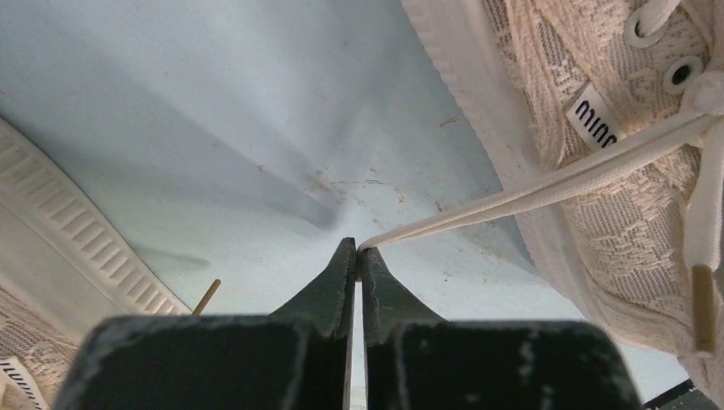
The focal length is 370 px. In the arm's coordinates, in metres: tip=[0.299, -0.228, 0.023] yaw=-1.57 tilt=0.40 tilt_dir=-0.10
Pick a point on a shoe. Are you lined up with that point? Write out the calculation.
Shoe: pixel (592, 106)
Spot straight below the gripper: (357, 229)
Error right in the image ≈ 0.053 m
Error up in the image ≈ 0.067 m
Image right, in the arm's axes = (cos(yaw), sin(yaw)) = (cos(-1.57), sin(-1.57)) = (0.001, -1.000)
Image up, in the arm's axes = (-sin(yaw), cos(yaw)) = (1.000, 0.001)
Move = error right × image right + error up × image up = 0.053 × (0.001, -1.000) + 0.067 × (1.000, 0.001) = (0.067, -0.053) m
New position = tip + move = (0.299, -0.228) + (0.067, -0.053) = (0.366, -0.281) m
Length of the move = √(0.067² + (-0.053)²) = 0.085 m
Lined up (within 0.02 m)? 0.085 ≥ 0.02, so no
